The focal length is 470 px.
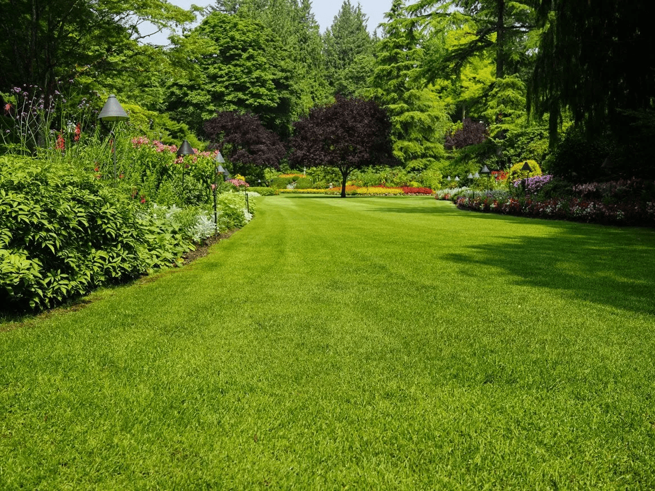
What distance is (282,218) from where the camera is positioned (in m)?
16.3

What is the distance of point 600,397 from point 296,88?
50.5 m

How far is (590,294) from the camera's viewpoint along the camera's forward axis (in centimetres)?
523

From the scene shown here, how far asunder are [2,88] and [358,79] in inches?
1898

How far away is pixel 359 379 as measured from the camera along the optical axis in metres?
3.06

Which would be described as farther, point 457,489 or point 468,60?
point 468,60

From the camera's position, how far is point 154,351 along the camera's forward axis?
352 cm

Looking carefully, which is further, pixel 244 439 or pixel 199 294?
pixel 199 294

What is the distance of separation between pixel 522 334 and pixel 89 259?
434 centimetres

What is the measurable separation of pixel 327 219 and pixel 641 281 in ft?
33.9

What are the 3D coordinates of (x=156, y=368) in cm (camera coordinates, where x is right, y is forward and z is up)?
(-119, 322, -85)

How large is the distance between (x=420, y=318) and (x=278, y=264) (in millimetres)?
3300

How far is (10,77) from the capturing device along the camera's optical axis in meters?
16.2

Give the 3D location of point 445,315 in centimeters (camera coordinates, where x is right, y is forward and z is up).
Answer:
(112, 440, -66)

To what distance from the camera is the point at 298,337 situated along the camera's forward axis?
3.82 meters

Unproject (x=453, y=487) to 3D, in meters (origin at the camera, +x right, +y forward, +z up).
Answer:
(0.54, 2.02, -1.05)

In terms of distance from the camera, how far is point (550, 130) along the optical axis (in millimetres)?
13211

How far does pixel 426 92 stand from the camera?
38.3 metres

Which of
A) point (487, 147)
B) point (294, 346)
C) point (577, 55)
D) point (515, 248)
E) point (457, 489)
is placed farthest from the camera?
point (487, 147)

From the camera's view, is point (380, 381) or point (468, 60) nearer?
point (380, 381)

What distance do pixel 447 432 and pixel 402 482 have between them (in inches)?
19.3

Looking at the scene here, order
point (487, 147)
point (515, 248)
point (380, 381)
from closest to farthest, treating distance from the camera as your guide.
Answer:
point (380, 381) < point (515, 248) < point (487, 147)

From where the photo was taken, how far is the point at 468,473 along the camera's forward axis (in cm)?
212
